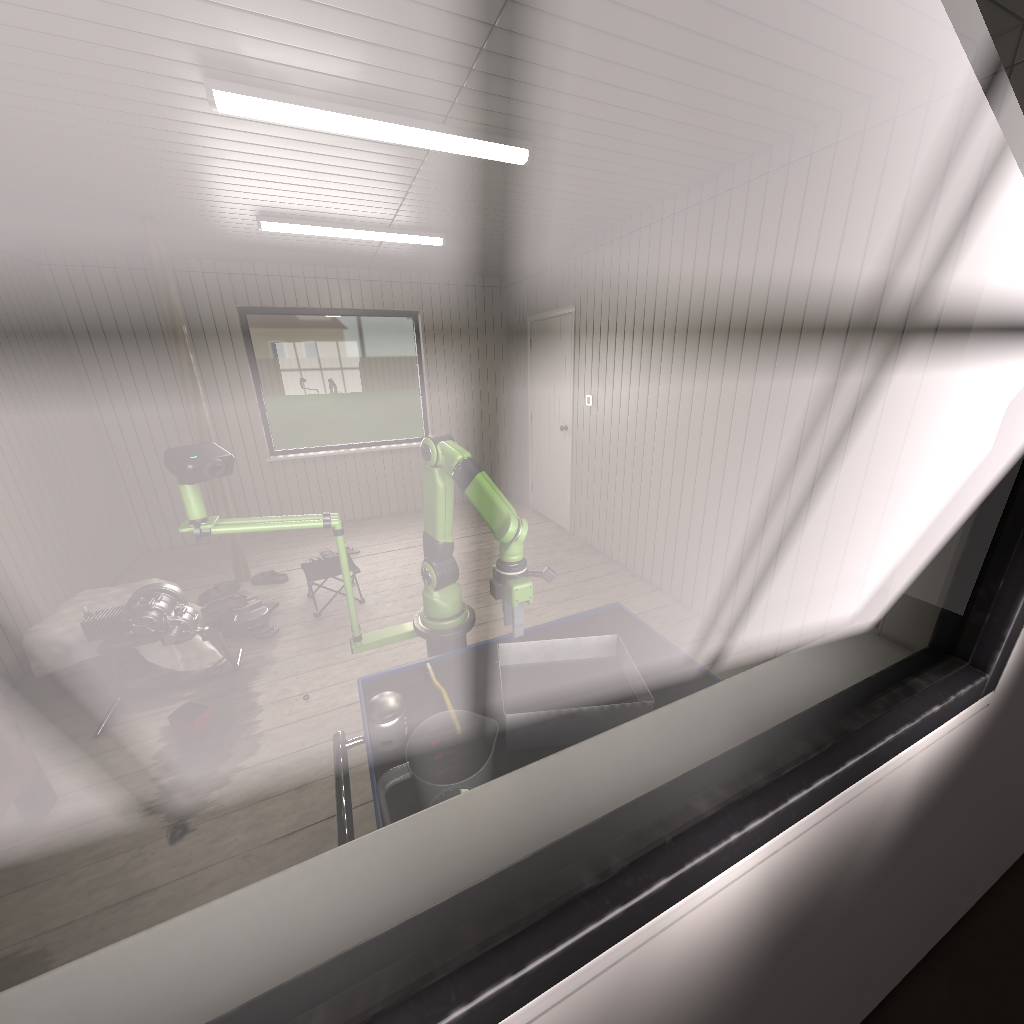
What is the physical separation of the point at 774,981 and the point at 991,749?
1.858ft

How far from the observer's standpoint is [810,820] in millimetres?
485

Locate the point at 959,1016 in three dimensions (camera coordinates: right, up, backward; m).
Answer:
(1.145, -1.291, -1.066)

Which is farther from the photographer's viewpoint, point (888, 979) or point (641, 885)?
point (888, 979)

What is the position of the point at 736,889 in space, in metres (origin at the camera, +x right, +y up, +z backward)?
(0.245, -0.411, -0.454)

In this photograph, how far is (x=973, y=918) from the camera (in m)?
1.250

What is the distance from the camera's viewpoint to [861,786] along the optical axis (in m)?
0.523

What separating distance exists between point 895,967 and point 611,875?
1.322 metres

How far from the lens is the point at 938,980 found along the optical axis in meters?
1.128

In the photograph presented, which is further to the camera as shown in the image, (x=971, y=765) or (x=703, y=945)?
(x=971, y=765)

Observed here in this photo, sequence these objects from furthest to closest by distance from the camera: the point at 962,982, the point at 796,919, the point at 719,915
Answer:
the point at 962,982
the point at 796,919
the point at 719,915

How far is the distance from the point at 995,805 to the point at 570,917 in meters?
1.226

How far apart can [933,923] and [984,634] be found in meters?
1.051

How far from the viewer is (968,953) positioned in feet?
3.864

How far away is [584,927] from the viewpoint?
0.351 metres

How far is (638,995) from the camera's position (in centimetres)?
42.9

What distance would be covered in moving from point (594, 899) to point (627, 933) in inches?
2.03

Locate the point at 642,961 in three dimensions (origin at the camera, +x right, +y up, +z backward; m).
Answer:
(0.128, -0.441, -0.409)

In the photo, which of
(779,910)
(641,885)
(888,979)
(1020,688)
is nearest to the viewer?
(641,885)

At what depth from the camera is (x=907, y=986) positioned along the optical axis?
111.9cm

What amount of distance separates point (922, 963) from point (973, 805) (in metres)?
0.773

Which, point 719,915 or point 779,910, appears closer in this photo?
point 719,915

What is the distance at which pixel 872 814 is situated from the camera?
22.70 inches
